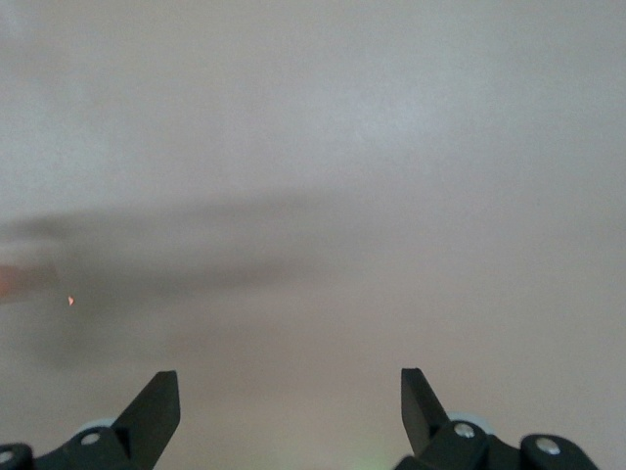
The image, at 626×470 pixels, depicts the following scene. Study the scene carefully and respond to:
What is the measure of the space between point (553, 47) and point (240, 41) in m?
0.44

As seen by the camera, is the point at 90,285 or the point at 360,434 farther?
the point at 360,434

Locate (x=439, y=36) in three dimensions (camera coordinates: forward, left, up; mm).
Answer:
(523, -173, 278)

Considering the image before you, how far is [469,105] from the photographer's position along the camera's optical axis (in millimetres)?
543

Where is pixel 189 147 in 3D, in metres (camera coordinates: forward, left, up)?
(0.567, 0.190, 0.134)

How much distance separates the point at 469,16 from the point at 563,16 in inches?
5.05

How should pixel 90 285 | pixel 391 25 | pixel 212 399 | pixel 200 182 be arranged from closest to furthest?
pixel 391 25, pixel 200 182, pixel 90 285, pixel 212 399

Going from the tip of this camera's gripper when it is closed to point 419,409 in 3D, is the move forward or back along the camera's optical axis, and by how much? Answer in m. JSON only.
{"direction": "back", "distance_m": 0.041}

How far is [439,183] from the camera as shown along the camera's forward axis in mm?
570

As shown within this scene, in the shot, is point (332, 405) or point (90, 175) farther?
point (332, 405)

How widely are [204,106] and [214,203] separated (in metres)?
0.14

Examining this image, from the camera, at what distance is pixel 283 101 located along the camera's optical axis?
1.800 feet

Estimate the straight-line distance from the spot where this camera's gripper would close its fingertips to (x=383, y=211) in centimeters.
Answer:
44.5

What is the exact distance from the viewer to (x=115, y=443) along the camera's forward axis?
3.99 inches

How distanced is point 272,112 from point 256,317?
32.6 centimetres

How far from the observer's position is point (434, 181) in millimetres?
569

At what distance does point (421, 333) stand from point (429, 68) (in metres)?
0.41

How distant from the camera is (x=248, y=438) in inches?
26.76

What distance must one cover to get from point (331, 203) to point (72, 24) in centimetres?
44.6

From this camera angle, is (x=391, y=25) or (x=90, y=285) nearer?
(x=391, y=25)

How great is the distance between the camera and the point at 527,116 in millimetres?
544

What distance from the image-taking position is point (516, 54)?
1.725 feet

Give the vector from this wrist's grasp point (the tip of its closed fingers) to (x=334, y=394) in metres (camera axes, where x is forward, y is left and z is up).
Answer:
(0.491, -0.043, -0.214)

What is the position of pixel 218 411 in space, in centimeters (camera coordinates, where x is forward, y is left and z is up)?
(66.9, 17.2, -31.1)

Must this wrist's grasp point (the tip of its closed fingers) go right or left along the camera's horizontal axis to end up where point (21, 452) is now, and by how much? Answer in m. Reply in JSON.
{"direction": "left", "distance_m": 0.064}

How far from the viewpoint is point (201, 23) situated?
0.53 meters

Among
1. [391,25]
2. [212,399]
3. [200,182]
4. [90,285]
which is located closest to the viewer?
[391,25]
